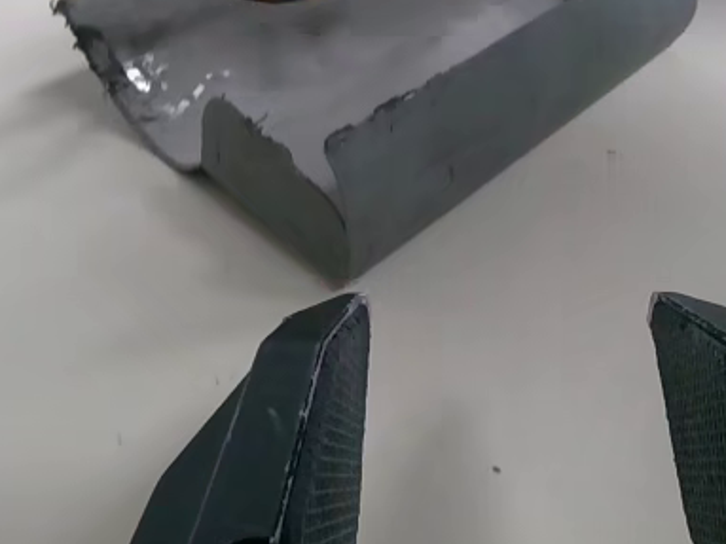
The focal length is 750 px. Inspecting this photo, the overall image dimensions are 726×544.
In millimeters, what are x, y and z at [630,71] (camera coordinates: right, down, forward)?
(84, -63, 225)

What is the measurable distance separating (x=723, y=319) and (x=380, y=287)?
0.336ft

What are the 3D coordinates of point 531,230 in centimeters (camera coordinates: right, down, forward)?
(4.3, -1.1, 18.7)

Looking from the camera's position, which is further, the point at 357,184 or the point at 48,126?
the point at 48,126

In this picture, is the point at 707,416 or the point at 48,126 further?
the point at 48,126

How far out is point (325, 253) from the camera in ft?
0.572

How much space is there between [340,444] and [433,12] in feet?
0.682

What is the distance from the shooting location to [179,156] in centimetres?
21.0

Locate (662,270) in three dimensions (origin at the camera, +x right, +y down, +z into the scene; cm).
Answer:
(7.2, 0.0, 17.4)

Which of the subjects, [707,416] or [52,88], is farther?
[52,88]

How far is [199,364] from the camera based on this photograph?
16.6cm

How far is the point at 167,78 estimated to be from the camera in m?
0.228

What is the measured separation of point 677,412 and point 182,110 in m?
0.174

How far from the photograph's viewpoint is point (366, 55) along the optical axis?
0.240m

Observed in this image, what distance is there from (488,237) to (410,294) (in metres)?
0.027

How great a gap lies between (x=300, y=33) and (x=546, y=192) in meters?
0.102

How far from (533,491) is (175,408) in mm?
74

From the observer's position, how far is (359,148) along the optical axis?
156 millimetres

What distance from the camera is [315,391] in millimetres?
74

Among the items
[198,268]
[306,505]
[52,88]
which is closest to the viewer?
[306,505]

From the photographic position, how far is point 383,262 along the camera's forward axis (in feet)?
0.601

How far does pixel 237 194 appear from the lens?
0.191 metres

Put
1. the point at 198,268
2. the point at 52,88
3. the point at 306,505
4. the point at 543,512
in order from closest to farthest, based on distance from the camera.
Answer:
1. the point at 306,505
2. the point at 543,512
3. the point at 198,268
4. the point at 52,88
